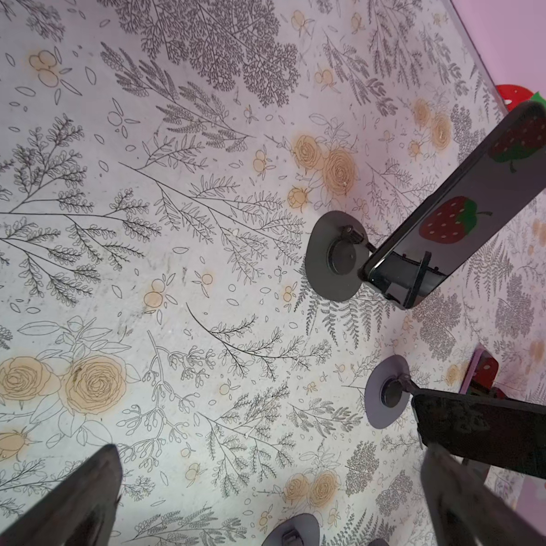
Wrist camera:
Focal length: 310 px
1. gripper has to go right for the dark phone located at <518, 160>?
yes
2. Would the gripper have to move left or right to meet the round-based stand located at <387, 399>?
right
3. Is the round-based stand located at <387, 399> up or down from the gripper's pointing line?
down
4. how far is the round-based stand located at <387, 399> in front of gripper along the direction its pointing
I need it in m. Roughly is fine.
approximately 0.20 metres
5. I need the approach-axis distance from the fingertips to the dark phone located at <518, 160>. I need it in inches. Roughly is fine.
approximately 6 inches
